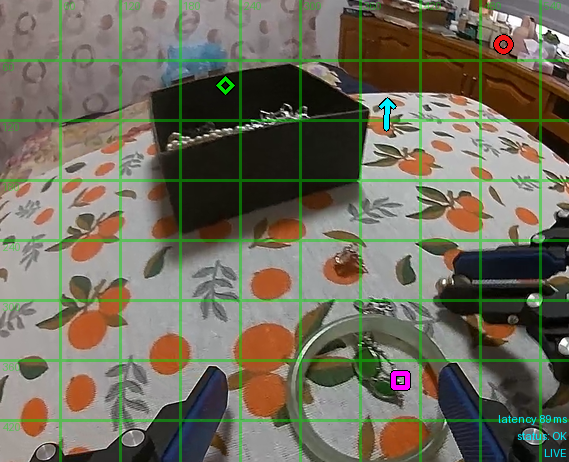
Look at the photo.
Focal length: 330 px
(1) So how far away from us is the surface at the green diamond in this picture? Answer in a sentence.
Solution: The camera sees the surface at the green diamond at a depth of 10.6 inches.
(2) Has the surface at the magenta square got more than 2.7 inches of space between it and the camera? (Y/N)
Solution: Y
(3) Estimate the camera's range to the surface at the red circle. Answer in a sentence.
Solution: The camera's distance to the surface at the red circle comes out to 48.4 inches.
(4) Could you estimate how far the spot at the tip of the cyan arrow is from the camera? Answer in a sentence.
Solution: Seen from the camera, the spot at the tip of the cyan arrow lies at a depth of 14.1 inches.
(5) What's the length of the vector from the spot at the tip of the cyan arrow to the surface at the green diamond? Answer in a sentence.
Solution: The spot at the tip of the cyan arrow and the surface at the green diamond sit about 7.6 inches from each other.
